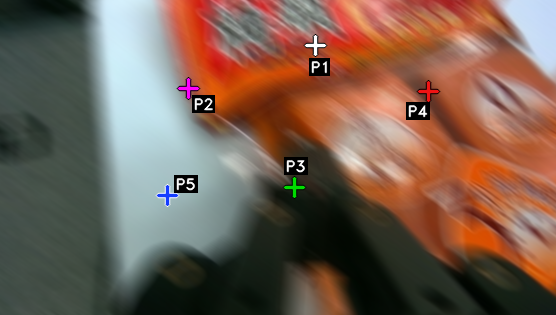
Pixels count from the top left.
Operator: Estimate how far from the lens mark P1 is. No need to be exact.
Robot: 14 cm.
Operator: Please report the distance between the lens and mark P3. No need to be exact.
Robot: 7 cm.
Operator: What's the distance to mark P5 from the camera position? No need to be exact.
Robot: 11 cm.
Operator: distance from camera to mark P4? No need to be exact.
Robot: 12 cm.
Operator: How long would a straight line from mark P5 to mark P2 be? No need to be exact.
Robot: 5 cm.
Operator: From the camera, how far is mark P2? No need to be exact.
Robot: 12 cm.
